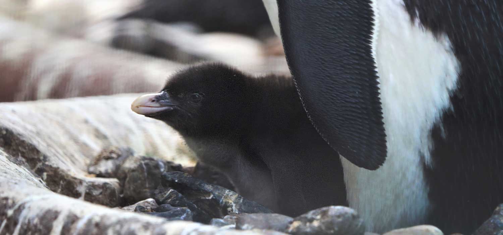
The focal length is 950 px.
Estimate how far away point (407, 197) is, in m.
0.64
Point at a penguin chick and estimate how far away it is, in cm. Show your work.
Location: (250, 136)
Edge pixels: (167, 81), (345, 197)
Size in the image = √((345 - 167)² + (197 - 81)²) = 212 px
Physical size ≈ 15.8 cm
Distance from the camera = focal length · physical size / size in the image = 950 · 15.8 / 212 = 70.8 cm
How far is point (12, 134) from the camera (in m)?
0.73
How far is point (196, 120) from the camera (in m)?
0.72
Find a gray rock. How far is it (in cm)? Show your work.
Location: (210, 195)
Edge pixels: (162, 177), (271, 212)
Size in the image = √((271 - 162)² + (212 - 177)²) = 114 px
Physical size ≈ 7.9 cm
Distance from the camera = focal length · physical size / size in the image = 950 · 7.9 / 114 = 65.8 cm
